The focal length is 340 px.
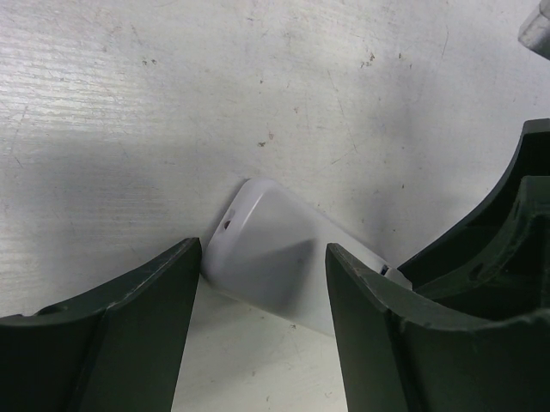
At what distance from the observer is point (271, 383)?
0.189 meters

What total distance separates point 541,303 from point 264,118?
0.132 meters

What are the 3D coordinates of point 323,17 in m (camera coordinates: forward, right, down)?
(0.167, 0.025, -0.096)

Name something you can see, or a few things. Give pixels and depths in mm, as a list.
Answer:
- remote control (266, 266): 151 mm
- white tabletop (258, 85): 155 mm

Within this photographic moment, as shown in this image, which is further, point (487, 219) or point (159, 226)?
point (487, 219)

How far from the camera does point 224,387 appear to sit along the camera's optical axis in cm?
17.4

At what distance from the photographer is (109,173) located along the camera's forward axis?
0.129 metres

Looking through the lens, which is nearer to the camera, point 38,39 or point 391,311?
point 391,311

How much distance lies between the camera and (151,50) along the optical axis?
129 mm

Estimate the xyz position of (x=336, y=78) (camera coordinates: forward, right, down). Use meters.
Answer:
(0.177, 0.033, -0.069)

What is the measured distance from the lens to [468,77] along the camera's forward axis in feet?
0.781

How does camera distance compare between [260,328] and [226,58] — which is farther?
[260,328]

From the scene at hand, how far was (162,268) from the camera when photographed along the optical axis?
0.351 feet

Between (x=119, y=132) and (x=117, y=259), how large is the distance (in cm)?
5.0

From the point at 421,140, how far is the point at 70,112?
19.9 cm

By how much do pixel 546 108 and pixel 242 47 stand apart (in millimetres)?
308

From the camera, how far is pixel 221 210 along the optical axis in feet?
0.512

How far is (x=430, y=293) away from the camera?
162 millimetres
